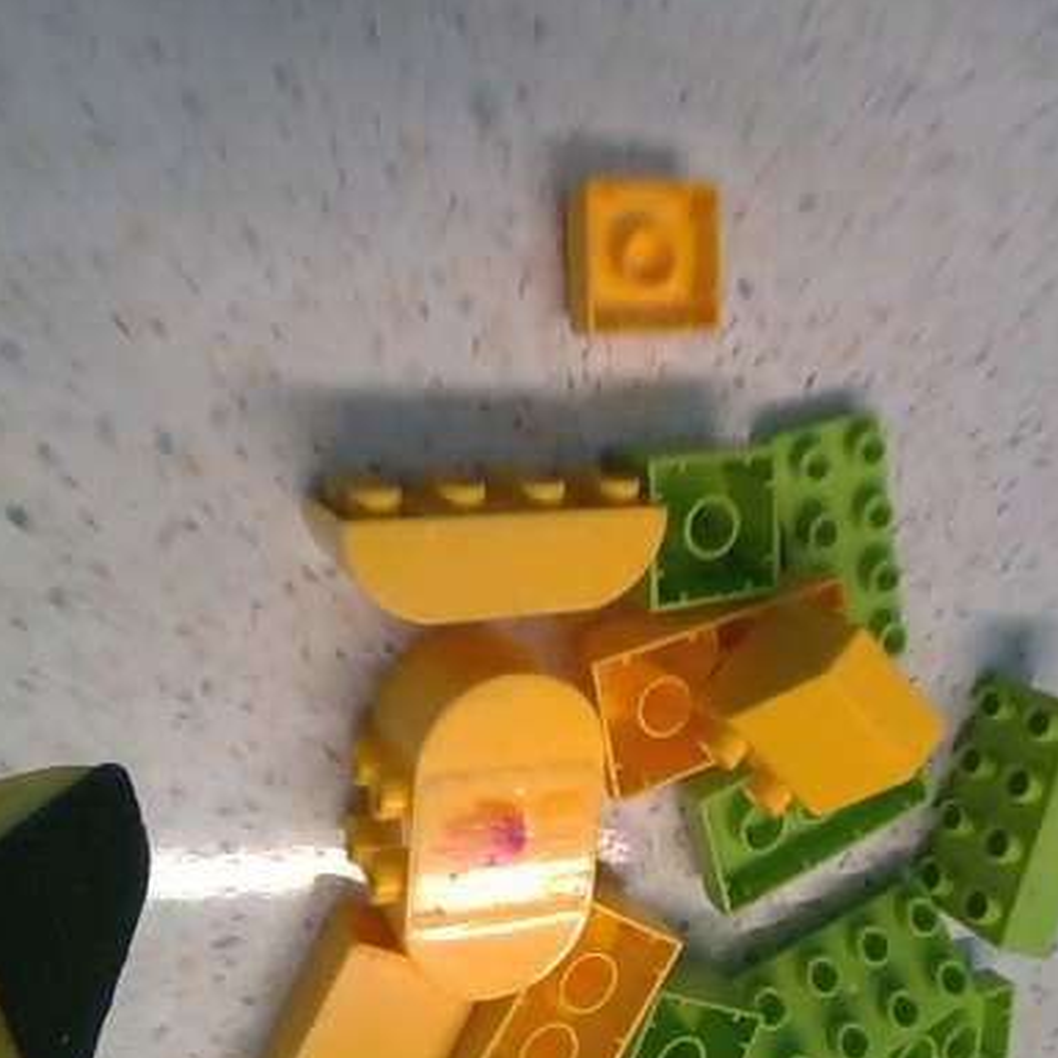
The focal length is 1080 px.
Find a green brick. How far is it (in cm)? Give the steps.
Location: (720, 549)
Edge pixels: (689, 455), (701, 603)
Span in the image = √((701 - 689)² + (603 - 455)²) = 148 px
True span ≈ 3.1 cm
Depth = focal length · true span / span in the image = 1080 · 3.1 / 148 = 22.6 cm
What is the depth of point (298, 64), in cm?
20.0
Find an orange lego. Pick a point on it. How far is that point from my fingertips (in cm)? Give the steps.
Where the fingertips would meet: pixel (615, 825), depth ≈ 9.3 cm
Orange lego: pixel (646, 238), depth ≈ 22.6 cm
Forward = object depth - fingertip depth = 22.6 - 9.3 = 13.3 cm
Right of the fingertips ≈ 0.8 cm
Down from the fingertips ≈ -7.5 cm
Straight-line distance = √(forward² + right² + down²) = √(13.3² + 0.8² + (-7.5)²) = 15.3 cm
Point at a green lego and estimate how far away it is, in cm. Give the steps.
Location: (1001, 861)
Edge pixels: (976, 931), (1053, 698)
Span in the image = √((1053 - 976)² + (931 - 698)²) = 245 px
True span ≈ 6.1 cm
Depth = focal length · true span / span in the image = 1080 · 6.1 / 245 = 26.9 cm
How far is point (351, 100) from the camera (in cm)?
20.5
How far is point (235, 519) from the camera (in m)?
0.20
